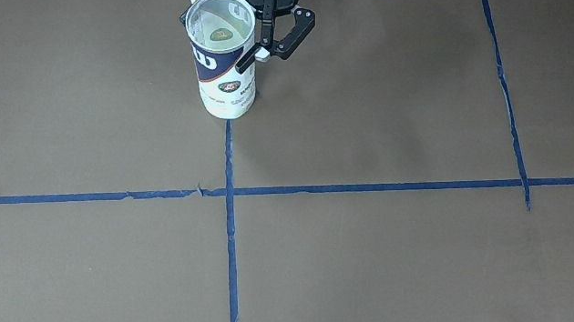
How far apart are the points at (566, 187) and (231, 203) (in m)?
0.453
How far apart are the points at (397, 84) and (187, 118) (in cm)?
30.7
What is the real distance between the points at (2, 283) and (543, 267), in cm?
68.2
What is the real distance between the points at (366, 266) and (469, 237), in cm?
14.1
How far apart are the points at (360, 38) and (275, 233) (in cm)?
32.0
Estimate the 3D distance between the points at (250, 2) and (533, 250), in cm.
48.6
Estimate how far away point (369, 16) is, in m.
0.961
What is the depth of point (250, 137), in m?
0.865
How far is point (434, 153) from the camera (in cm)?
86.9
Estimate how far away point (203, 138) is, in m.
0.861
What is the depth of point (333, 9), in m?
0.960
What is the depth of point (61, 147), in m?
0.849
